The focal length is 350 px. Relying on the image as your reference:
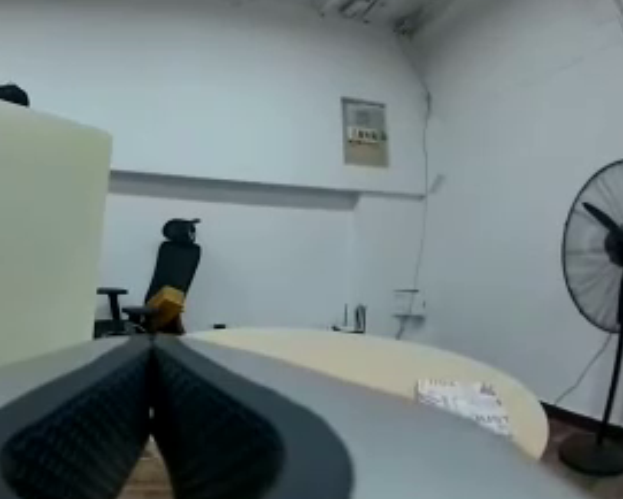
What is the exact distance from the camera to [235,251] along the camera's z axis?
2.457 m

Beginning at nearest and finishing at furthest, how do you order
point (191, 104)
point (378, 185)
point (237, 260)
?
point (191, 104) < point (237, 260) < point (378, 185)

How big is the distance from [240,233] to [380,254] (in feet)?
3.768

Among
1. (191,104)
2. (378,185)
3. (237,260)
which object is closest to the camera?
(191,104)

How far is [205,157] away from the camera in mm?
2209

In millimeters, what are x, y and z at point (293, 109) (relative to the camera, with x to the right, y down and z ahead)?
(-87, -1015, 2500)

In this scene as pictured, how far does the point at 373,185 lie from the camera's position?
2.861 meters

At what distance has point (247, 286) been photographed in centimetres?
252.3

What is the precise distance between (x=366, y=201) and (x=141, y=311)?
6.222 ft

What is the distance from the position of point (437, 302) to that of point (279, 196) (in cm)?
155.7

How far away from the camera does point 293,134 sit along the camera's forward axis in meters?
2.510

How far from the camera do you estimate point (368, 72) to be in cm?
281.9

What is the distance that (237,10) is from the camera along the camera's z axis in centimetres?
224.9

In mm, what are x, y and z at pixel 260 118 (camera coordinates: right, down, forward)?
(-316, -920, 2382)

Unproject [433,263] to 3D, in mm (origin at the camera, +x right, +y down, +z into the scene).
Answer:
(998, 128, 3103)

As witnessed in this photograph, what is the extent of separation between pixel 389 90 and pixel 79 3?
2.607 meters

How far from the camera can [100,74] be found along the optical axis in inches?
70.78

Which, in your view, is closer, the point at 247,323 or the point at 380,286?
the point at 247,323

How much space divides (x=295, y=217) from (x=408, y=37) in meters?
1.999

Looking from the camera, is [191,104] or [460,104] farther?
[460,104]

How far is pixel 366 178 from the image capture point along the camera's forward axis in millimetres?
2830

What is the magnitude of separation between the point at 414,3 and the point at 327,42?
870mm

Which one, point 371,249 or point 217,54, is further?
point 371,249
